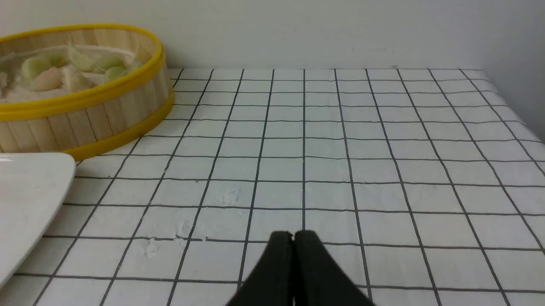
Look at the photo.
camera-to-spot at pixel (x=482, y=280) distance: 0.29 m
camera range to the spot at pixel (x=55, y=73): 0.48 m
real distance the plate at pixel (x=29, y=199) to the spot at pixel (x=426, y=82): 0.50 m
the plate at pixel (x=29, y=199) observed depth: 0.35 m
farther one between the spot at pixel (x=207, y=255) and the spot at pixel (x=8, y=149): the spot at pixel (x=8, y=149)
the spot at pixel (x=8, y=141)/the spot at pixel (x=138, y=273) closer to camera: the spot at pixel (x=138, y=273)
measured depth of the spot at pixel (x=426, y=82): 0.55 m
